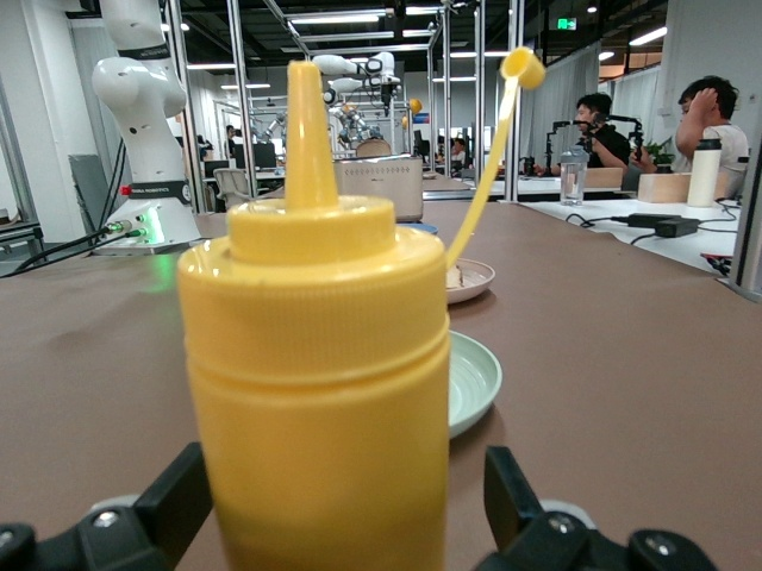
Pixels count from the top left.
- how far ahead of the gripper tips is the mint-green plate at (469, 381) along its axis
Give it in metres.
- about 0.192 metres
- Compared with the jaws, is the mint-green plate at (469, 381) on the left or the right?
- right
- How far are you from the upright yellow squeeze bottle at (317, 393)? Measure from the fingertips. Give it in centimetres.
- about 9.0 centimetres
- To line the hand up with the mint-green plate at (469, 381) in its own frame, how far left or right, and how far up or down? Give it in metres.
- right: 0.080 metres and down: 0.036 metres
